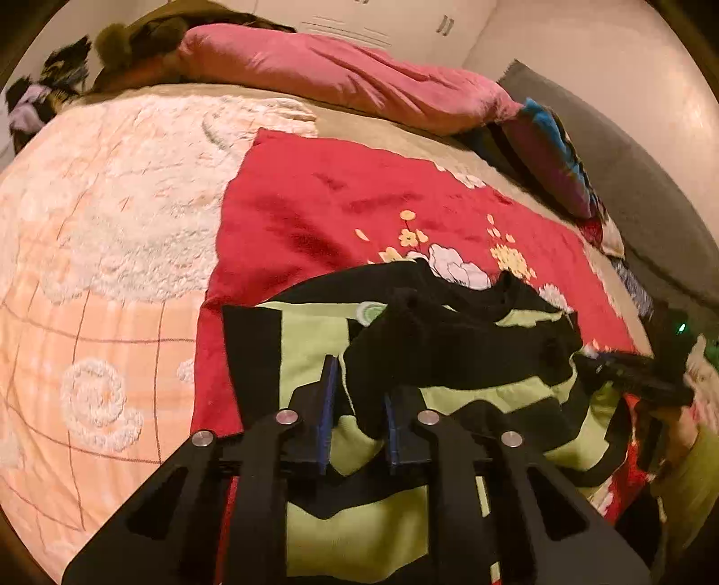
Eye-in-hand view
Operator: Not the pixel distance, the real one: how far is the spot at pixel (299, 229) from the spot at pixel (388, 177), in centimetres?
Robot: I get 18.4 centimetres.
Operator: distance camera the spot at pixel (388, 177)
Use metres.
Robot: That's 0.338 metres.
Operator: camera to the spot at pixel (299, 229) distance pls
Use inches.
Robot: 8.3 inches from the camera.
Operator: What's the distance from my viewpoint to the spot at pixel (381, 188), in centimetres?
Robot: Its depth is about 31.5 centimetres.
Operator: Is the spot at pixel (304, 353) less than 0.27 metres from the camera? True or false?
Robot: True.
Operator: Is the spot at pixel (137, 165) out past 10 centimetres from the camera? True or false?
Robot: True.
